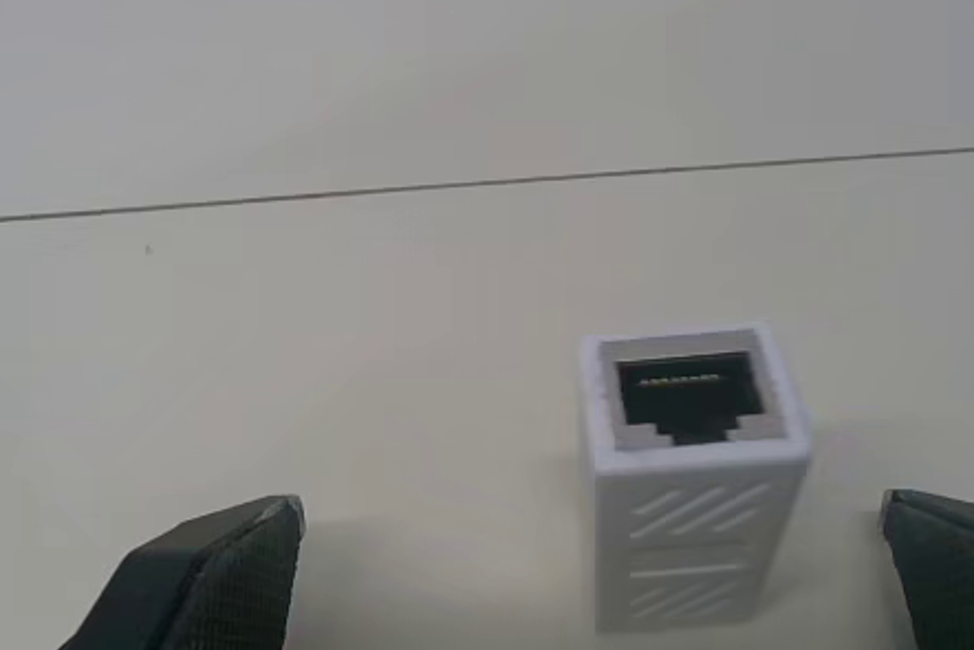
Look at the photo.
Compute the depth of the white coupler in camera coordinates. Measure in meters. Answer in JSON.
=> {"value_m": 0.086}
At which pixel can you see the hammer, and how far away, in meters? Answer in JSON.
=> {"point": null, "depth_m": null}
